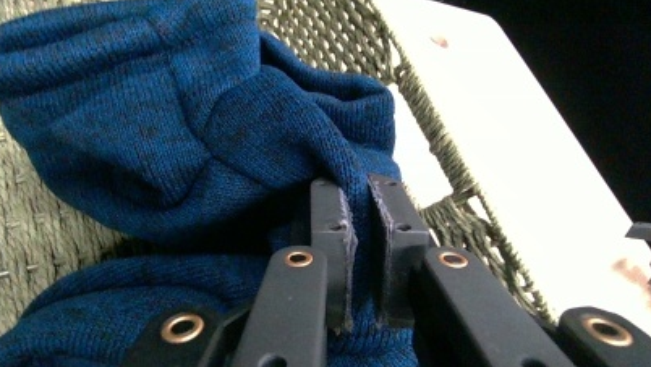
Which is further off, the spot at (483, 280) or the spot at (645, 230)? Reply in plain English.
Of the spot at (483, 280) and the spot at (645, 230), the camera is farther from the spot at (645, 230).
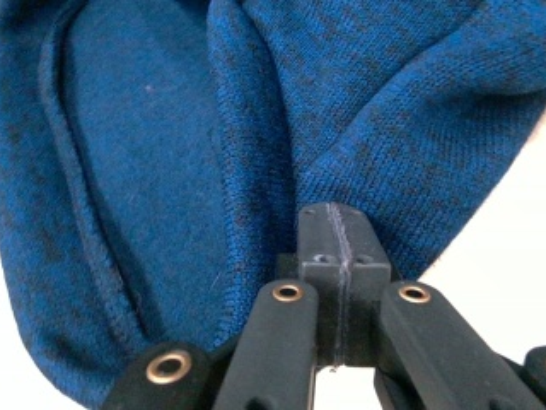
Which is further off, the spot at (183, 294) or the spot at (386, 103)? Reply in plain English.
Of the spot at (183, 294) and the spot at (386, 103), the camera is farther from the spot at (183, 294).
